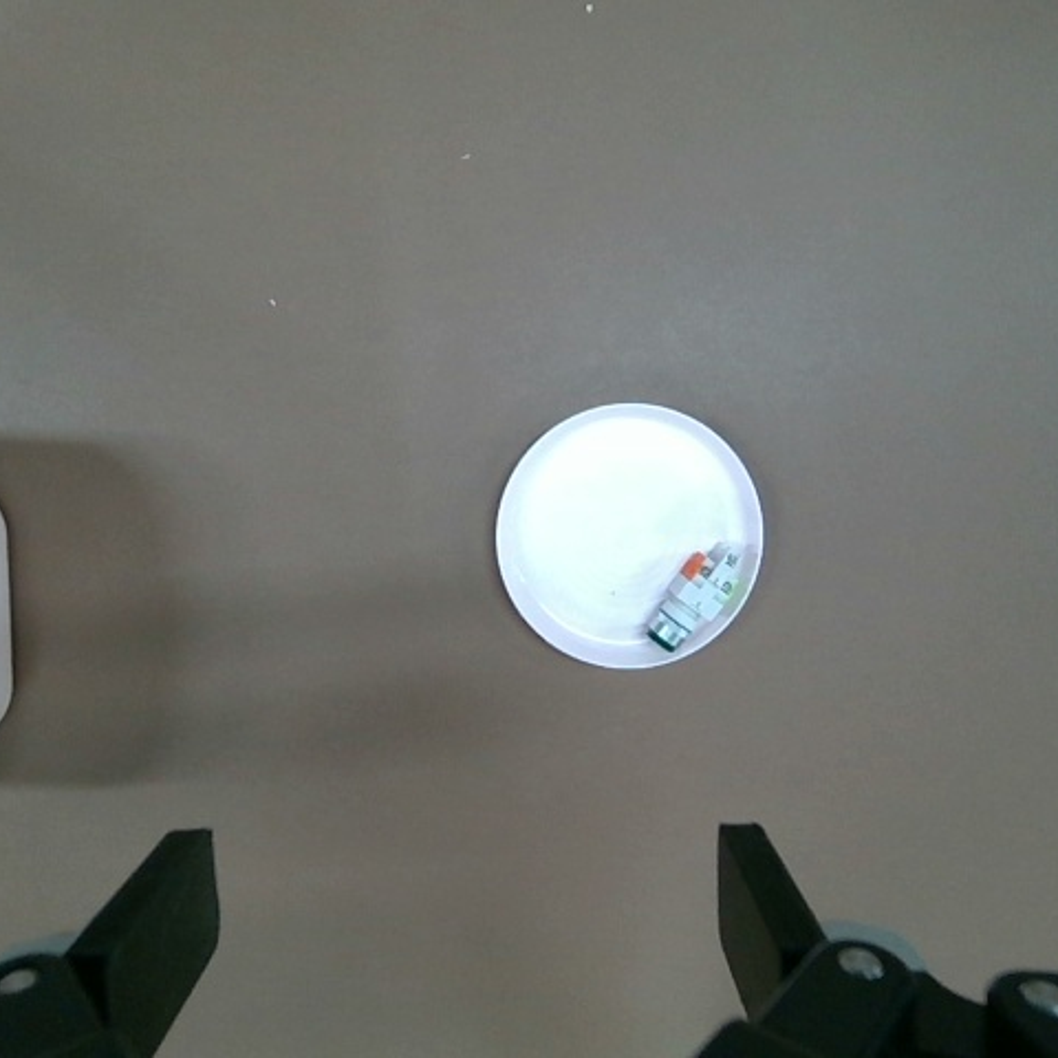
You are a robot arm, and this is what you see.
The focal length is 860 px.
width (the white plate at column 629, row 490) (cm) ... 18.5
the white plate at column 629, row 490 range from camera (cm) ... 60.1
